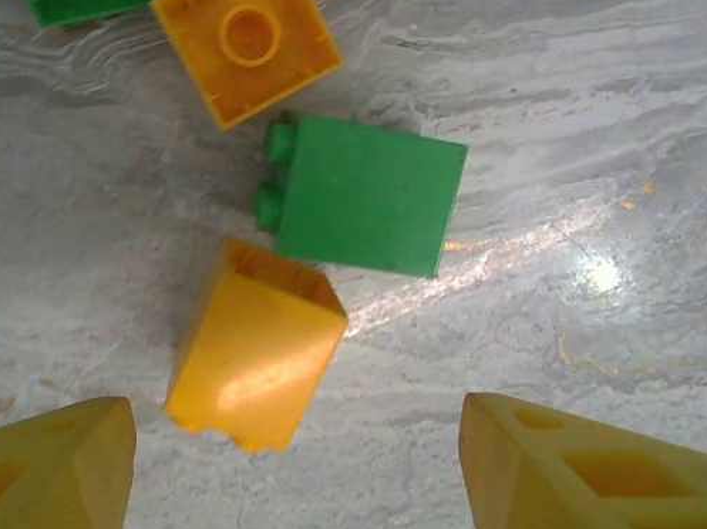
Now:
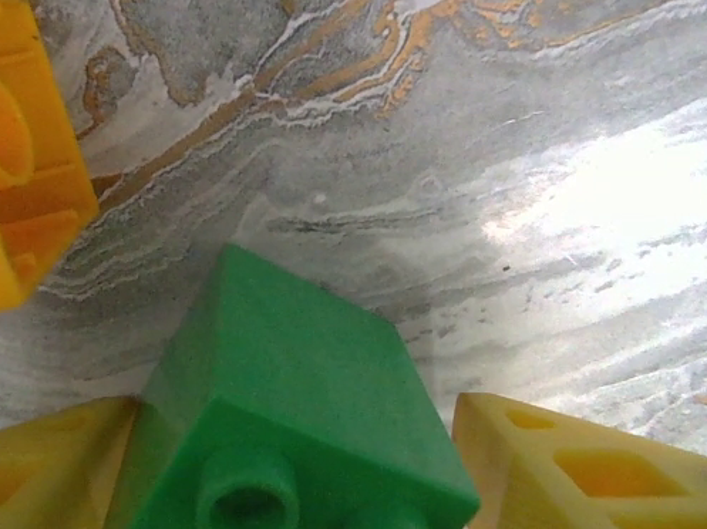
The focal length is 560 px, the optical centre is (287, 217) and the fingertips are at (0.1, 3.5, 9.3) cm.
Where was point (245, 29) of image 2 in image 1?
out of view
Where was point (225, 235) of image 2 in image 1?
[357, 41]
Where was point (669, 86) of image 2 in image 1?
out of view
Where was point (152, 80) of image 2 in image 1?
out of view
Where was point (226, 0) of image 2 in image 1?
out of view
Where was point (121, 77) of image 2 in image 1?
out of view
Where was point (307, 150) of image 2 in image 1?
out of view
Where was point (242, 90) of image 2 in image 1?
out of view
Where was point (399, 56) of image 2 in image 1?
out of view
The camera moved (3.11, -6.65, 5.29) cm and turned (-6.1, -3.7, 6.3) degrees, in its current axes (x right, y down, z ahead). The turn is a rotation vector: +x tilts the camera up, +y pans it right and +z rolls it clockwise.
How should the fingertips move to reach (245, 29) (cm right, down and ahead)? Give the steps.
Match in image 1: out of view, so can't triangulate
Estimated depth: about 7.7 cm
Right of the camera = (x - centre x) * depth / focal length = (245 - 287) * 7.7 / 560 = -0.6 cm
Down from the camera = (y - centre y) * depth / focal length = (29 - 217) * 7.7 / 560 = -2.6 cm
Offset = (right, down, depth) - fingertips = (-0.6, -2.6, 7.7) - (0.1, 3.5, 9.3) = (-0.7, -6.1, -1.6) cm
Between the fingers? no
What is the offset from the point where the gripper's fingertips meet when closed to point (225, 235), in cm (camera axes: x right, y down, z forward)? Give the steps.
Match in image 1: (357, 41)
Lens distortion: small
Without the rotation = (357, 41) rotated by (6.1, 3.7, -6.3) degrees = (374, -38)
Disparity in y = -38 - 235 = -273 px
Pixels from centre = -38 - 217 = -255 px
Depth = (focal length * move down - pixels from centre * move ahead) / disparity = (560 * (-6.65) - (-255) * 5.29) / (-273) = (-3724 - (-1348.95)) / (-273) = -2375.05 / (-273) = 8.7 cm
Right of the camera = (x - centre x) * depth / focal length = (225 - 287) * 8.7 / 560 = -1.0 cm
Down from the camera = (y - centre y) * depth / focal length = (235 - 217) * 8.7 / 560 = 0.3 cm
Offset = (right, down, depth) - fingertips = (-1.0, 0.3, 8.7) - (0.1, 3.5, 9.3) = (-1.1, -3.2, -0.6) cm
Between the fingers? no
